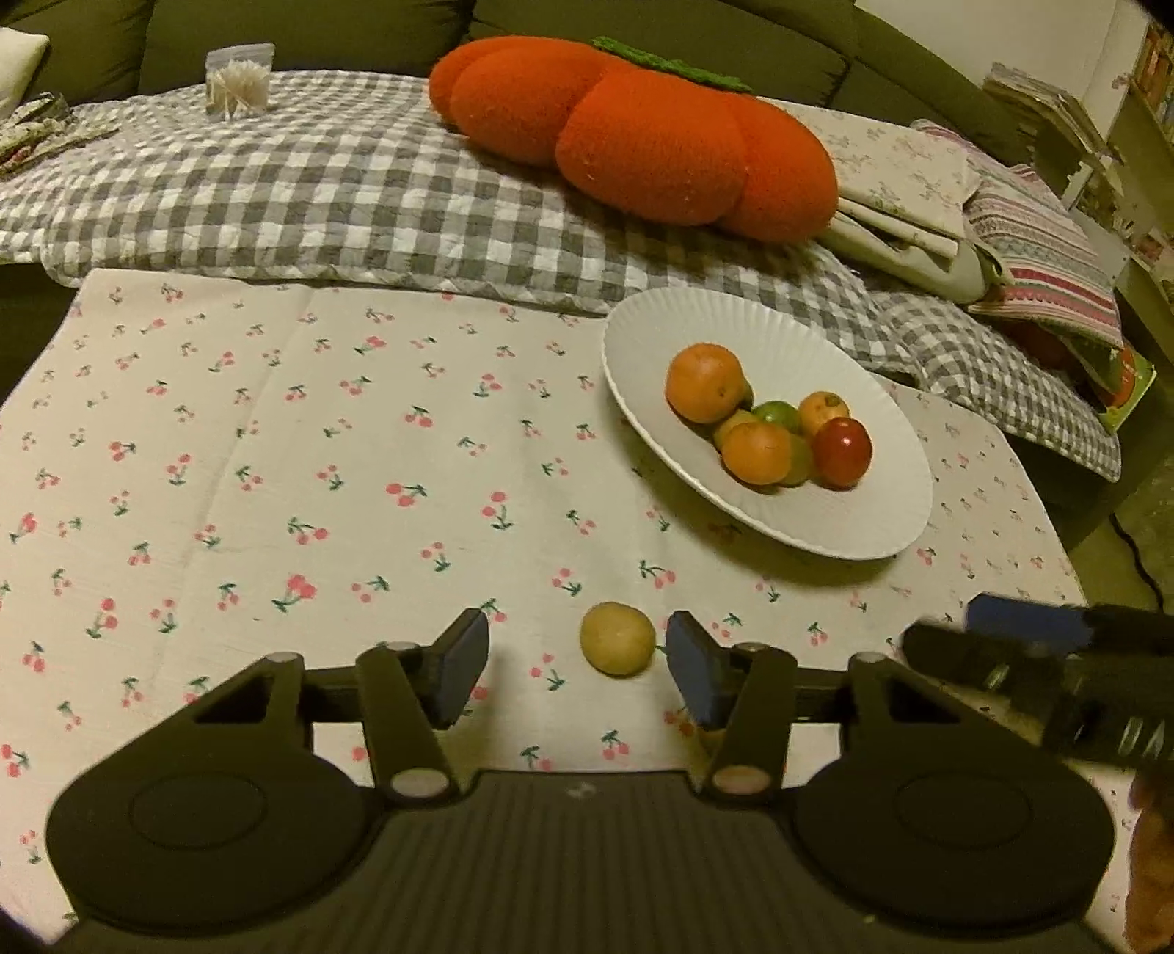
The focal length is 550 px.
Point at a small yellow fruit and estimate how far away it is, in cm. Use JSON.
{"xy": [618, 638], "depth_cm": 19.0}
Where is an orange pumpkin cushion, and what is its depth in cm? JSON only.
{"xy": [645, 139], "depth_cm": 28.8}
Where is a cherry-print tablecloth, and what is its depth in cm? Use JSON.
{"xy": [293, 477], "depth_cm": 21.8}
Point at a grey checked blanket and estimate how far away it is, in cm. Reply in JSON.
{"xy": [293, 191], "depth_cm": 28.4}
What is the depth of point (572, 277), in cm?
33.4
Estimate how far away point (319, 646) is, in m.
0.177
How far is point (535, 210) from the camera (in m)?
0.332
